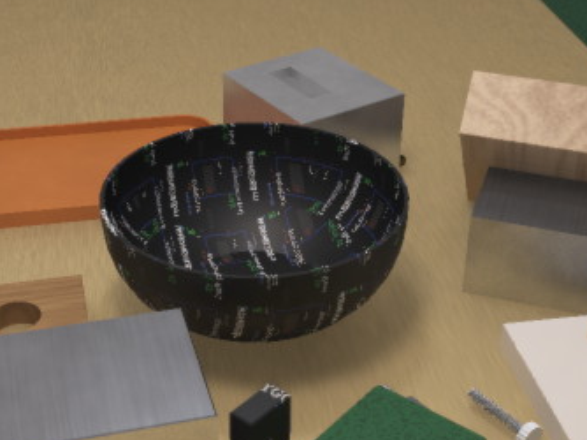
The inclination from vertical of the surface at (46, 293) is 90°.
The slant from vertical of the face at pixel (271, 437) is 0°.
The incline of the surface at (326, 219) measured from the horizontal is 49°.
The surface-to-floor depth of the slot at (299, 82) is 7 millimetres.
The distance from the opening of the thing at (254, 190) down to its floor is 70 millimetres.
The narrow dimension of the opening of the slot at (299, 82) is 19 millimetres.
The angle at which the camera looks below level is 31°.
